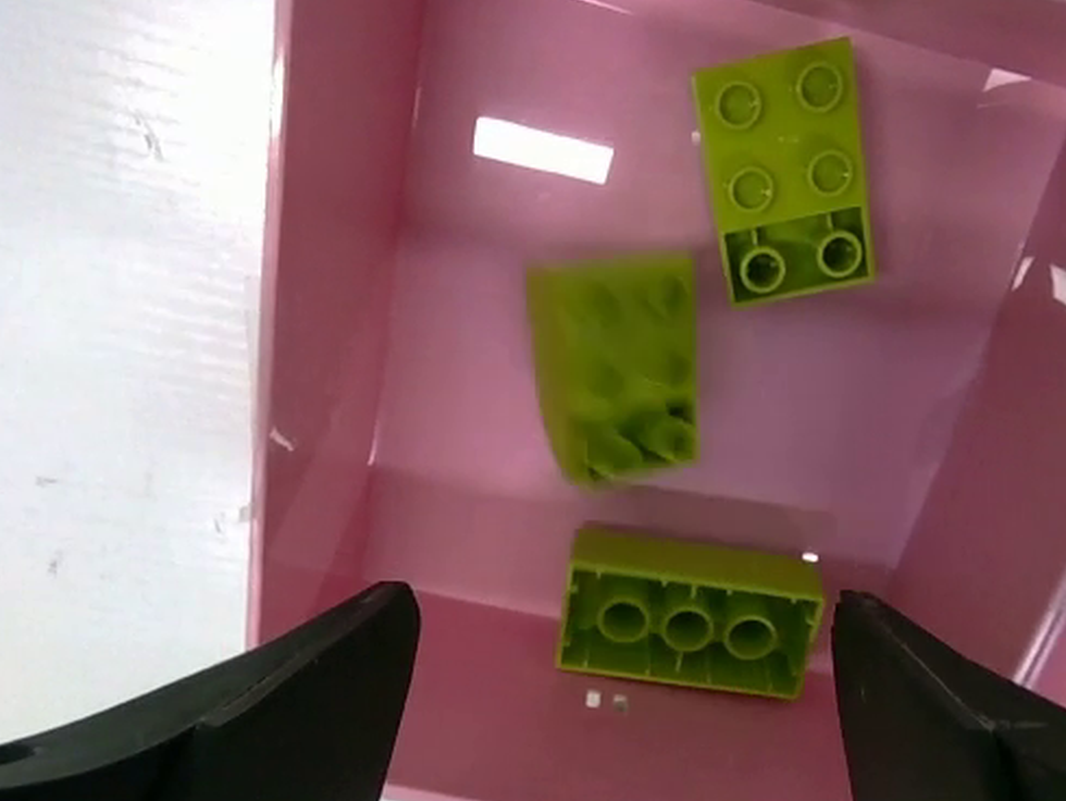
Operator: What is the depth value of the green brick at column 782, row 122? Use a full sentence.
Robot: The camera sees the green brick at column 782, row 122 at a depth of 17.1 centimeters.
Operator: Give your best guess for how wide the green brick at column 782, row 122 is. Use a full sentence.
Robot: The green brick at column 782, row 122 is approximately 3.1 centimeters in width.
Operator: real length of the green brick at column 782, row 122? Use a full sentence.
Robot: The estimated length of the green brick at column 782, row 122 is 4.7 centimeters.
